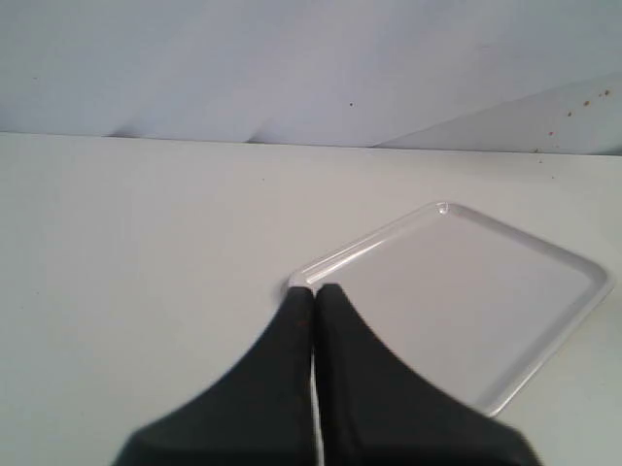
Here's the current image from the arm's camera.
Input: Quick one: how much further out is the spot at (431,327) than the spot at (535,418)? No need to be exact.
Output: About 7 cm
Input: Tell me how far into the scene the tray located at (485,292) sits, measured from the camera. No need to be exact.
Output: About 43 cm
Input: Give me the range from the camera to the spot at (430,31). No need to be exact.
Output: About 63 cm
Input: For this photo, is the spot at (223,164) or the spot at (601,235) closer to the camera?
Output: The spot at (601,235)
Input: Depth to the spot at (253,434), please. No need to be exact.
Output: About 6 cm
